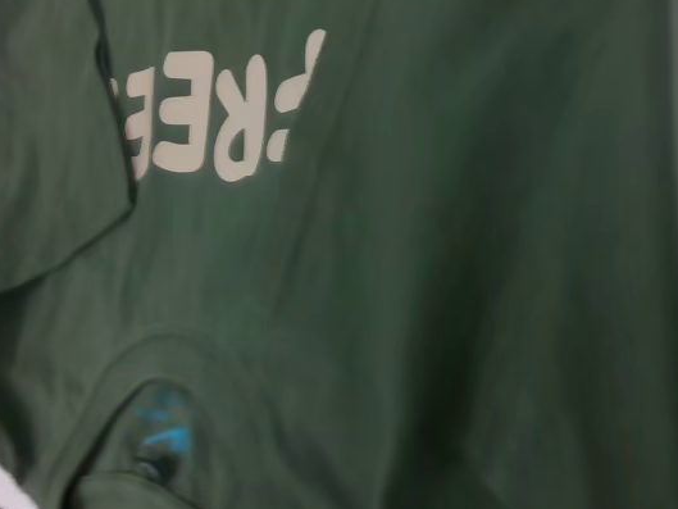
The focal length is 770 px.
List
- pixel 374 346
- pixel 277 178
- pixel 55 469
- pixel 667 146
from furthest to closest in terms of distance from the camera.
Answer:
1. pixel 55 469
2. pixel 277 178
3. pixel 374 346
4. pixel 667 146

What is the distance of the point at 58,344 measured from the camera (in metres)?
0.423

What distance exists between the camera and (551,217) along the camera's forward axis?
21.2 centimetres

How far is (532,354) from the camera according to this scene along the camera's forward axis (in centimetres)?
21.4

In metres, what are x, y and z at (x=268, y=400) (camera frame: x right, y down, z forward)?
(-0.027, 0.055, 0.294)

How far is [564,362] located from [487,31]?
3.89 inches

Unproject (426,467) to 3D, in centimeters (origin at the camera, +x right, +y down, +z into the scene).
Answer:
(2.7, 6.5, 23.6)

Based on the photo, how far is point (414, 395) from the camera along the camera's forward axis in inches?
9.49

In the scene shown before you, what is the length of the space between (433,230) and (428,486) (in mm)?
78

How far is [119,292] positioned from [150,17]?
5.24 inches

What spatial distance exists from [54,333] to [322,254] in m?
0.212

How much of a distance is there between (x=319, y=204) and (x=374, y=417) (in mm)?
79

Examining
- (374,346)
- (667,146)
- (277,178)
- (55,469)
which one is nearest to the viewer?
(667,146)

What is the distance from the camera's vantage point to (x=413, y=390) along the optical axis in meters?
0.241

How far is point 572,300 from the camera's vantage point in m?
0.206

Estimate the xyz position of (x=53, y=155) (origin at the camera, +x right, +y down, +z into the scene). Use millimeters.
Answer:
(-157, -54, 439)

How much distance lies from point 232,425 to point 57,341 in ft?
0.526

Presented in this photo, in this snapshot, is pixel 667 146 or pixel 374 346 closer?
pixel 667 146

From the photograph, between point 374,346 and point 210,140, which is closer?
point 374,346

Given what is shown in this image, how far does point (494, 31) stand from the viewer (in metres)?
0.227

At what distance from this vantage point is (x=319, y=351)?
27.6cm

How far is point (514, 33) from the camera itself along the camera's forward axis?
0.730 ft

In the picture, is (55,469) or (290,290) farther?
(55,469)
